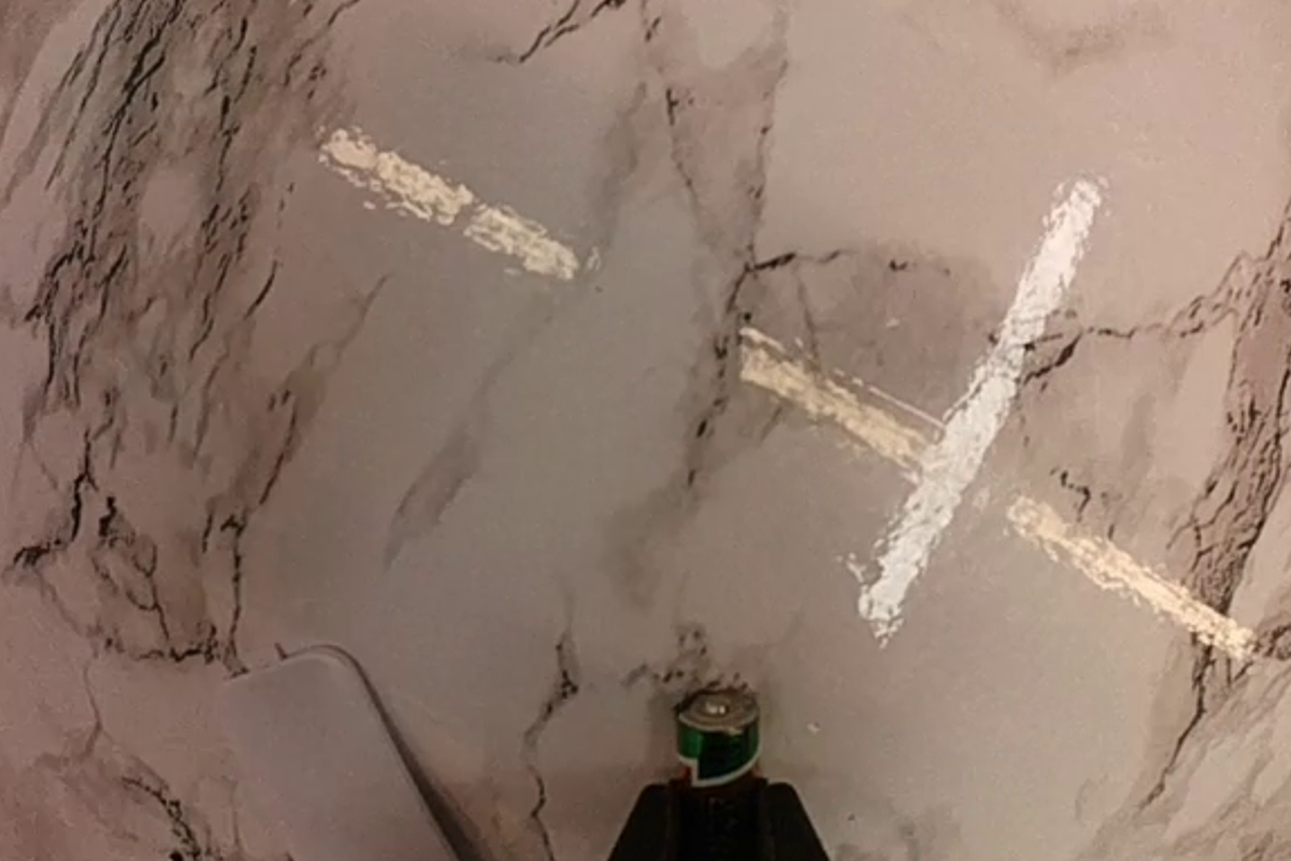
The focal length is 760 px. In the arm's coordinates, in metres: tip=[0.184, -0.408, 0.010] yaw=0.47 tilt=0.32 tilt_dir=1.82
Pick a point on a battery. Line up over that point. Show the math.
Battery: at (720, 745)
Spot straight below the gripper: (719, 816)
Gap right in the picture ~ 0.000 m
Gap up in the picture ~ 0.013 m
Picture right, in the arm's axes = (cos(yaw), sin(yaw)) = (cos(0.47), sin(0.47)) = (0.892, 0.453)
Picture up, in the arm's axes = (-sin(yaw), cos(yaw)) = (-0.453, 0.892)
Move = gap right * picture right + gap up * picture up = 0.000 * (0.892, 0.453) + 0.013 * (-0.453, 0.892) = (-0.006, 0.012) m
Goal = tip + move = (0.184, -0.408) + (-0.006, 0.012) = (0.178, -0.396) m
Distance to move = sqrt((-0.006)**2 + 0.012**2) = 0.013 m
Already lined up (within 0.02 m)? 0.013 < 0.02, so yes
